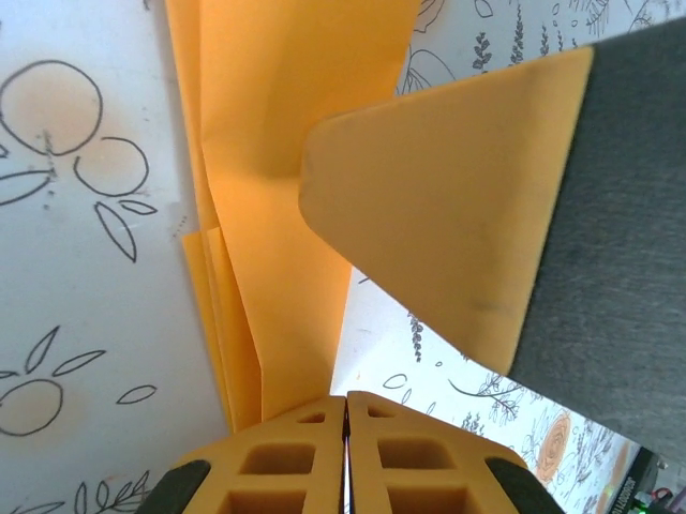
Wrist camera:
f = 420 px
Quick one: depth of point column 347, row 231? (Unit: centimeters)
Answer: It's 6.1 centimeters away.
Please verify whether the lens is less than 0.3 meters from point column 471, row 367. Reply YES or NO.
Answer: YES.
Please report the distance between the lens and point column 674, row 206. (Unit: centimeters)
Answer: Point column 674, row 206 sits about 4.1 centimeters away.
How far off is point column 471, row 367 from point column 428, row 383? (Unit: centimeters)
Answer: I'd say 2.5 centimeters.
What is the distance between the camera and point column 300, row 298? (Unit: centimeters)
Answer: It's roughly 8.2 centimeters from the lens.
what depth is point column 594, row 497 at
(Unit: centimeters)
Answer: 30.4 centimeters from the camera.
